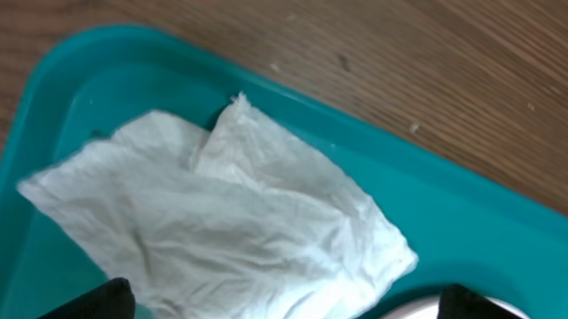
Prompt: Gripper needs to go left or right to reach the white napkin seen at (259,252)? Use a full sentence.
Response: In the photo, the white napkin seen at (259,252) is found to the left of the gripper.

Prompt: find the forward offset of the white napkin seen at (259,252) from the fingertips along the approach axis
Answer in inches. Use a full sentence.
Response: Measured along the approach axis, the fingertips are short of the white napkin seen at (259,252) by 3.0 in.

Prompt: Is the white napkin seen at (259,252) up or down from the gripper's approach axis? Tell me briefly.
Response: Shift down.

